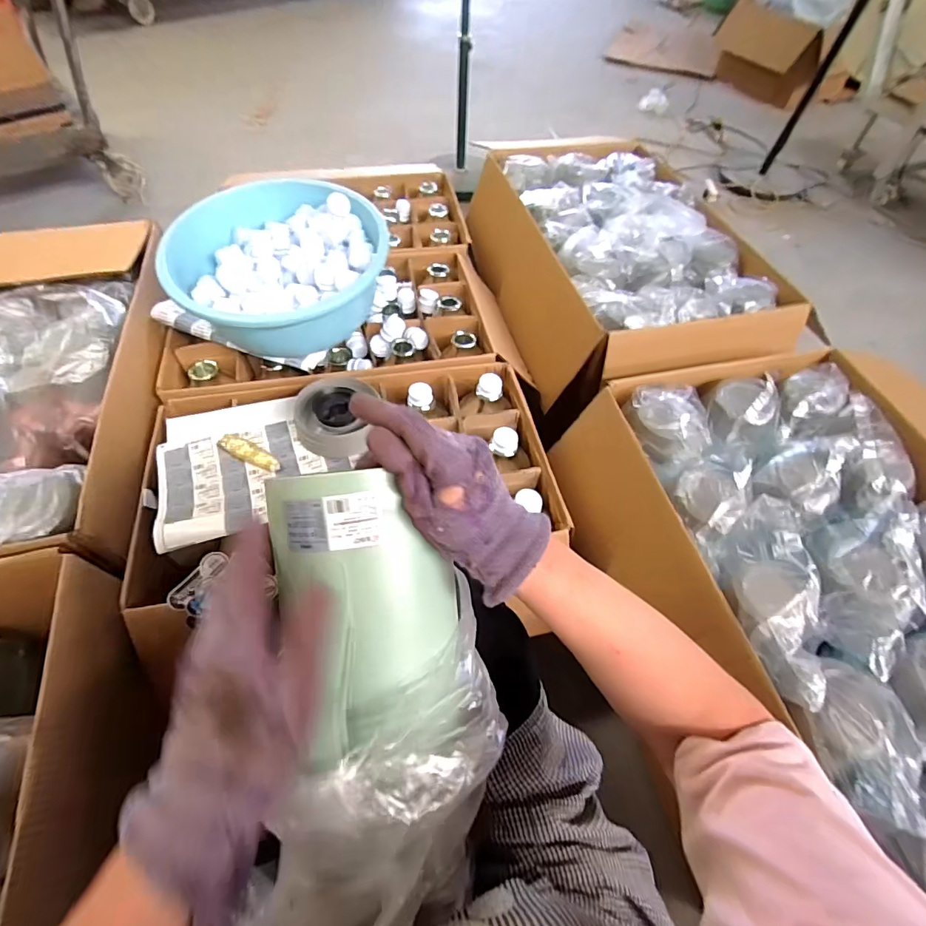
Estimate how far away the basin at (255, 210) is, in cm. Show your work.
Edge pixels: (154, 265), (384, 265)
Physical span ≈ 41.6 cm
Apparent span = 384 - 154 = 230 px
Focal length ≈ 460 px
Distance from the camera = focal length * physical span / apparent span = 460 * 41.6 / 230 = 83.2 cm
